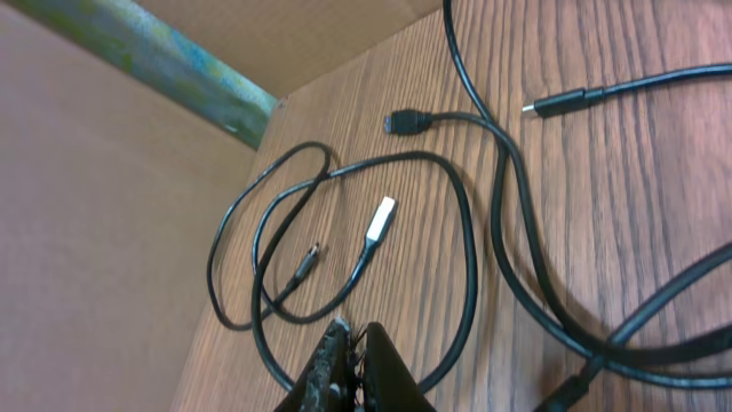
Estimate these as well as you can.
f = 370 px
Judge whether the spot at pixel (391, 391) lies more than 4.7 centimeters away from the camera. (Y/N)
Answer:
Y
How far does the camera sit from the spot at pixel (551, 95)? Roughly is fine. Tell me briefly.
Answer:
Maybe 18 centimeters.
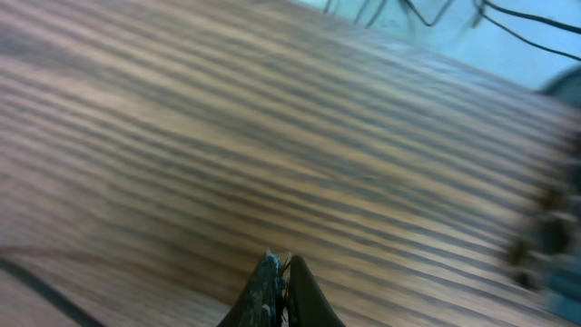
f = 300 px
Judge whether the spot at pixel (133, 38) lies more than 6 centimeters away from the camera. (Y/N)
Answer:
Y
How far does the camera sit from the spot at pixel (445, 112)? Roughly is fine. Tell me briefly.
Answer:
Maybe 10 centimeters.
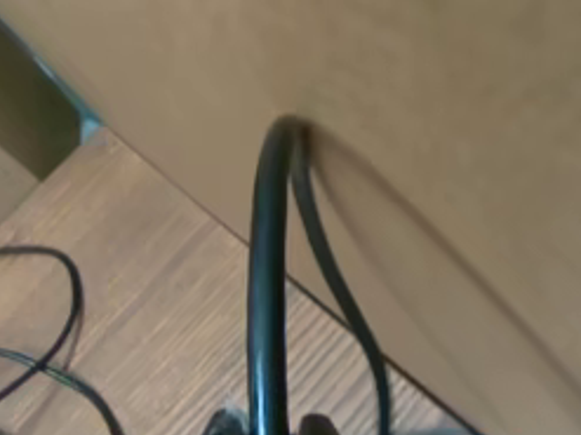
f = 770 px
Judge whether the spot at pixel (161, 165) lies more than 100 centimeters away from the camera. (Y/N)
Answer:
N
How far does the camera sit from the spot at pixel (147, 172)? Roughly is fine. Tell me briefly.
Answer:
Maybe 58 centimeters.
